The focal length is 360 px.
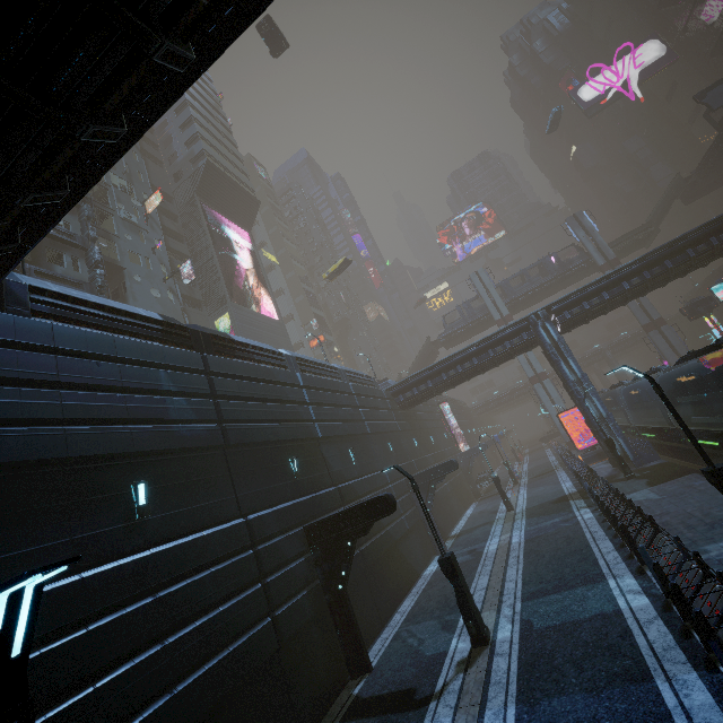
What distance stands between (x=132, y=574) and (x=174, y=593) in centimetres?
114

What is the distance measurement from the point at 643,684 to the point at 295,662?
866 cm

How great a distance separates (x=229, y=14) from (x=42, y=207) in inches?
188

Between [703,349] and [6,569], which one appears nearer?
[6,569]

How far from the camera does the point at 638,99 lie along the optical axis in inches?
2842

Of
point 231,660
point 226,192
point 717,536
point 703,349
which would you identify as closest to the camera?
point 231,660

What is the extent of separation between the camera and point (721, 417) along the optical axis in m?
13.9

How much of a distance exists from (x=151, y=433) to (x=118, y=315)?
4229 millimetres

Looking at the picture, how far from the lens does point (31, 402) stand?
7.87 metres

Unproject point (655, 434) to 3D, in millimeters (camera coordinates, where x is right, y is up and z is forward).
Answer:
(17871, -4425, 21953)

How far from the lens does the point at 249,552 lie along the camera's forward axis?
10.9 m

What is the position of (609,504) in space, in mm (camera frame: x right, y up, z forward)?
(11479, -6615, 16734)

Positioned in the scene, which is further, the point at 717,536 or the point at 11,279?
the point at 717,536

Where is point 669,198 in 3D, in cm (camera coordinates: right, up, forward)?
(3883, 2059, 4559)

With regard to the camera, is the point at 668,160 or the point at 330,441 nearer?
the point at 330,441

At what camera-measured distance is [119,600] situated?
7.53 metres

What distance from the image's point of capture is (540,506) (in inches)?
944

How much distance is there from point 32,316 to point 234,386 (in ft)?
20.4

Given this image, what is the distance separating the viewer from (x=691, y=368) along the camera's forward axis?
17922mm

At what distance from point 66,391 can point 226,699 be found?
826 cm

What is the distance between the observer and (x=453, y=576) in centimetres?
1113

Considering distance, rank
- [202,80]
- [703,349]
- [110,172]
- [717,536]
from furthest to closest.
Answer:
[202,80]
[110,172]
[703,349]
[717,536]

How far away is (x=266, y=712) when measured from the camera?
923cm
